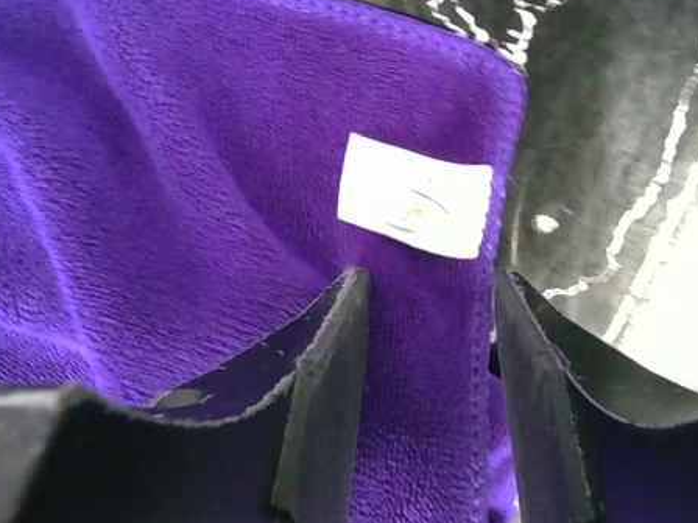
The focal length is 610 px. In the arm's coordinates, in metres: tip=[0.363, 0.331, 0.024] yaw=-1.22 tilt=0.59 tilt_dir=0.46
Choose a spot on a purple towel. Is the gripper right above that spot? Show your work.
Purple towel: pixel (167, 137)
Going straight down, the gripper lands at: (430, 285)
Error right in the picture ≈ -0.063 m
Error up in the picture ≈ 0.036 m
Picture right, in the arm's axes = (cos(yaw), sin(yaw)) = (cos(-1.22), sin(-1.22)) = (0.344, -0.939)
Picture up, in the arm's axes = (-sin(yaw), cos(yaw)) = (0.939, 0.344)
Move = error right × picture right + error up × picture up = -0.063 × (0.344, -0.939) + 0.036 × (0.939, 0.344) = (0.012, 0.072) m
Goal = tip + move = (0.363, 0.331) + (0.012, 0.072) = (0.375, 0.403) m
Distance to move = √(0.012² + 0.072²) = 0.073 m
Lined up (within 0.02 m)? 0.073 ≥ 0.02, so no
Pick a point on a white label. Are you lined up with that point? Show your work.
White label: pixel (413, 195)
Going straight down, the gripper lands at: (430, 285)
Error right in the picture ≈ -0.004 m
Error up in the picture ≈ 0.022 m
Picture right, in the arm's axes = (cos(yaw), sin(yaw)) = (cos(-1.22), sin(-1.22)) = (0.344, -0.939)
Picture up, in the arm's axes = (-sin(yaw), cos(yaw)) = (0.939, 0.344)
Move = error right × picture right + error up × picture up = -0.004 × (0.344, -0.939) + 0.022 × (0.939, 0.344) = (0.019, 0.011) m
Goal = tip + move = (0.363, 0.331) + (0.019, 0.011) = (0.382, 0.342) m
Distance to move = √(0.019² + 0.011²) = 0.022 m
Lined up (within 0.02 m)? 0.022 ≥ 0.02, so no
